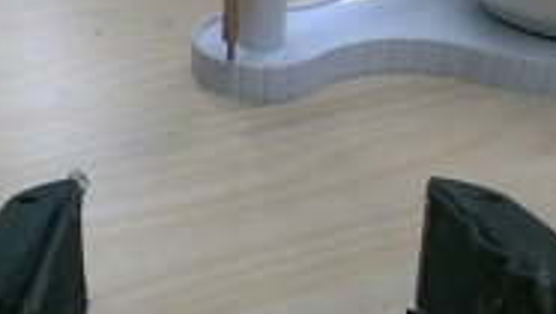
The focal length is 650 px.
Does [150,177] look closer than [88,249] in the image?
No

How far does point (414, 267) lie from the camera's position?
19.3cm

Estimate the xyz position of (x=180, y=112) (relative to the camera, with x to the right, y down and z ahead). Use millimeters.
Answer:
(-39, -17, 253)

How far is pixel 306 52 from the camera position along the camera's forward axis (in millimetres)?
266

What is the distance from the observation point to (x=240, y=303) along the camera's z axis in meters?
0.173

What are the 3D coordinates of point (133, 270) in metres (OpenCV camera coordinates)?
(-0.041, 0.032, 0.181)

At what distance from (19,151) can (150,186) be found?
0.176 feet

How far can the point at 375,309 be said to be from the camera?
176 mm

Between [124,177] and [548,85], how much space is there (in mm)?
173

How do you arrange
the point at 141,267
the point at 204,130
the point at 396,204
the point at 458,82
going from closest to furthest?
1. the point at 141,267
2. the point at 396,204
3. the point at 204,130
4. the point at 458,82

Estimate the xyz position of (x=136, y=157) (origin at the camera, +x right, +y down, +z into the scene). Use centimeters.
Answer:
(-5.1, 0.0, 22.8)

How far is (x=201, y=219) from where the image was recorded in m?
0.201

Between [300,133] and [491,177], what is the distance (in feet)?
0.222

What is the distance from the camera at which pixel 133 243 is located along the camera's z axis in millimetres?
190

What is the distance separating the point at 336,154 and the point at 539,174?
2.71 inches

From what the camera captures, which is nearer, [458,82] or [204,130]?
[204,130]

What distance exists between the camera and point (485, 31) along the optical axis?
0.290 m

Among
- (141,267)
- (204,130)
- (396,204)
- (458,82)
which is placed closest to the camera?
(141,267)

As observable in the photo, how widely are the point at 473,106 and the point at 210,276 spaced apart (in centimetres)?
13.9

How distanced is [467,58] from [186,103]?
0.384 feet

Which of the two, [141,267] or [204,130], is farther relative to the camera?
[204,130]

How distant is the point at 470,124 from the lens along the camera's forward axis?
0.841ft

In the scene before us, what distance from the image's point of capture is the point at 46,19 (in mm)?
318
